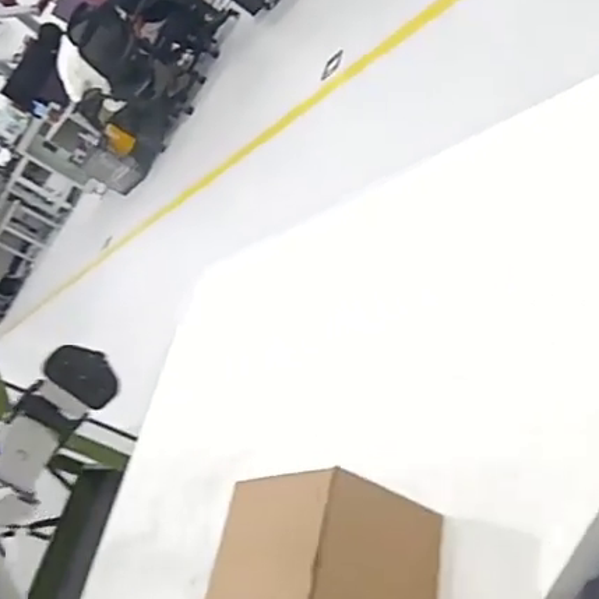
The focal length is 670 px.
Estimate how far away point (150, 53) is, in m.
3.62
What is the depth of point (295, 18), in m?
3.40
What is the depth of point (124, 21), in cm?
338.7
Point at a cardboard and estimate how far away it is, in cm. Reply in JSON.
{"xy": [324, 560], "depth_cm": 29.7}
